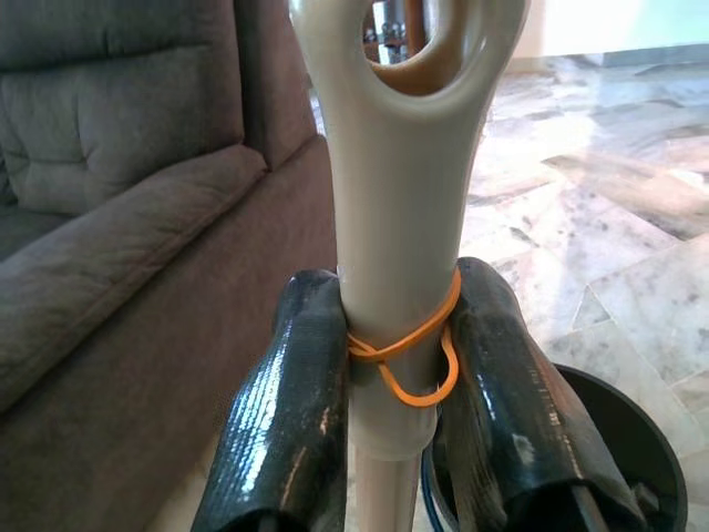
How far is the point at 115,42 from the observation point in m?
0.797

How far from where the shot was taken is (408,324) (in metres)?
0.074

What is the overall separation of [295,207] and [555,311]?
0.672m

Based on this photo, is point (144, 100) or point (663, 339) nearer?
point (144, 100)

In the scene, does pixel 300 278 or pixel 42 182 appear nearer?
pixel 300 278

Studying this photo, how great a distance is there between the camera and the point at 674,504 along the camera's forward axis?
1.603ft

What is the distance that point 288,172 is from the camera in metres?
0.929

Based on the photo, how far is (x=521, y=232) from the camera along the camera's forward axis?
136.0 cm

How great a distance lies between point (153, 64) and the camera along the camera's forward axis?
794 millimetres

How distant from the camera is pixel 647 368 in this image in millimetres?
925

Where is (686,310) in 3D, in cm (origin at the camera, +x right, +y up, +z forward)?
(75.0, -11.1, 102.2)

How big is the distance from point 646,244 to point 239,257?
1078 mm

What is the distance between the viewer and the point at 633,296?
1087 mm

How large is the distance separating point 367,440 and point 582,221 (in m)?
1.431

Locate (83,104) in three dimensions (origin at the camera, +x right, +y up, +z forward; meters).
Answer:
(-0.527, 0.303, 0.867)

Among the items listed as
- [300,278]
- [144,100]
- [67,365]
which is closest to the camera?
[300,278]

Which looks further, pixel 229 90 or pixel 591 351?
pixel 591 351

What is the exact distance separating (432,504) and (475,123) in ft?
2.077

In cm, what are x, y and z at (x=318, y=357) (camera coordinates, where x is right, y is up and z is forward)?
(-0.6, -1.3, 6.4)

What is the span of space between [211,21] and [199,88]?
115 millimetres

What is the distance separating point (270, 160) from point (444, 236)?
873mm

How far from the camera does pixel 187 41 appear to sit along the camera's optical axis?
2.560 ft

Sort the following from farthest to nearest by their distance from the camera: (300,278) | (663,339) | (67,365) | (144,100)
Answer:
1. (663,339)
2. (144,100)
3. (67,365)
4. (300,278)
